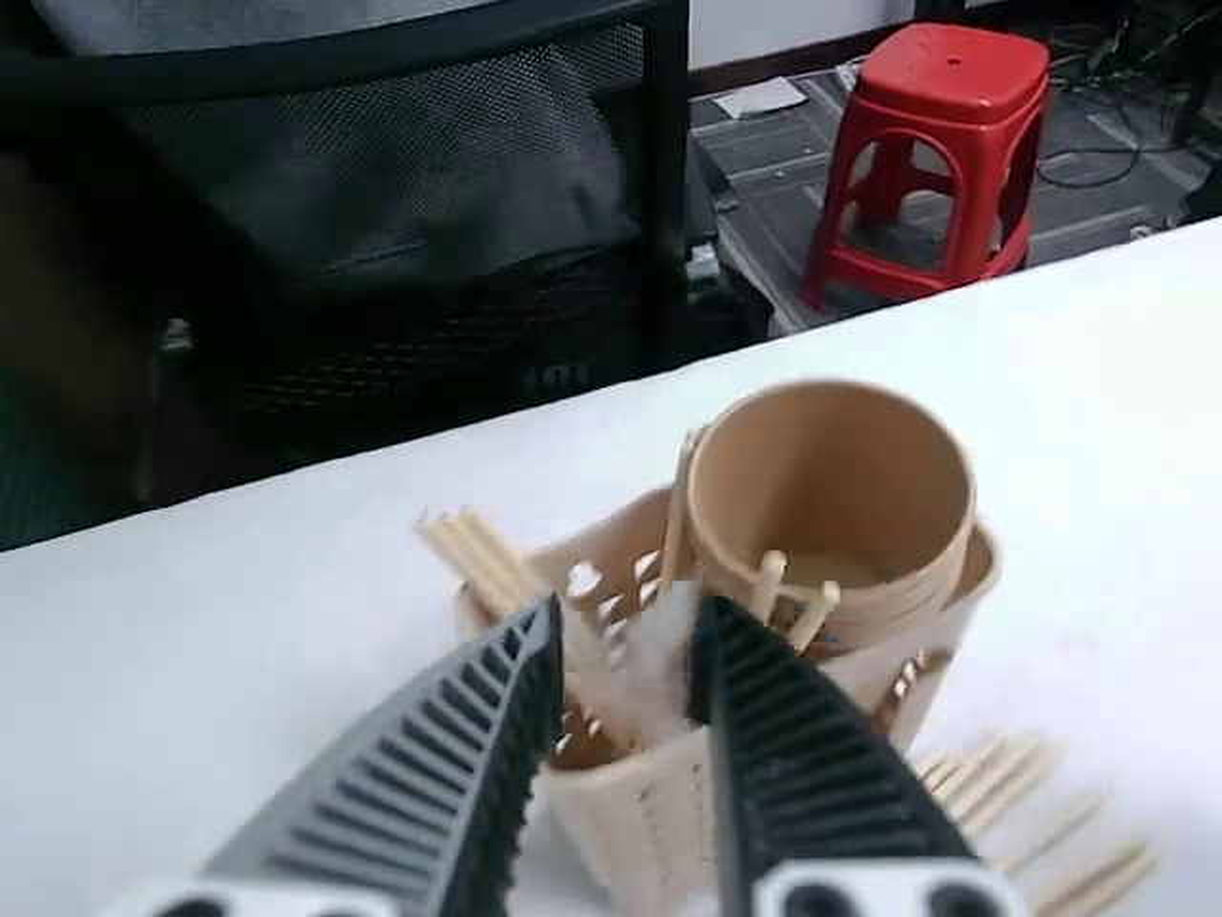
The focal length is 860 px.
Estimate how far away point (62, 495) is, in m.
1.019
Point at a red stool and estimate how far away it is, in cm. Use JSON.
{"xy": [961, 90], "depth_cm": 129.6}
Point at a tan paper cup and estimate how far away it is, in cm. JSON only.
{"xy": [837, 476], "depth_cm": 26.3}
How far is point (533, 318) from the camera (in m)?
0.777
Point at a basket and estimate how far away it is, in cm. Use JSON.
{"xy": [634, 812], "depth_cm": 25.0}
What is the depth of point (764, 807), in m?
0.089
